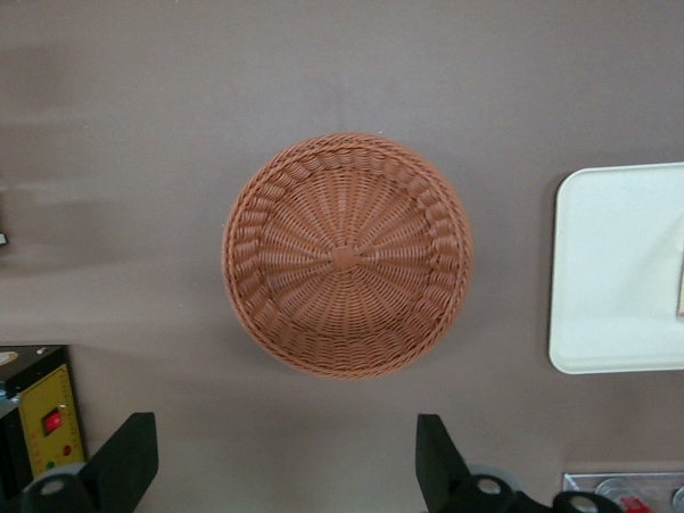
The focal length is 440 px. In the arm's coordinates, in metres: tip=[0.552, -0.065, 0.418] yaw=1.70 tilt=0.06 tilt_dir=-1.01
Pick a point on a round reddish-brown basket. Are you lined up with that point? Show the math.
Round reddish-brown basket: at (348, 233)
Going straight down, the gripper lands at: (330, 259)
Error right in the image ≈ 0.023 m
Error up in the image ≈ 0.032 m
Image right, in the arm's axes = (cos(yaw), sin(yaw)) = (cos(1.70), sin(1.70)) = (-0.129, 0.992)
Image up, in the arm's axes = (-sin(yaw), cos(yaw)) = (-0.992, -0.129)
Move = error right × image right + error up × image up = 0.023 × (-0.129, 0.992) + 0.032 × (-0.992, -0.129) = (-0.035, 0.019) m
Target = tip + move = (0.552, -0.065) + (-0.035, 0.019) = (0.517, -0.046) m
Distance to move = √((-0.035)² + 0.019²) = 0.040 m
Lined up (within 0.02 m)? 0.040 ≥ 0.02, so no
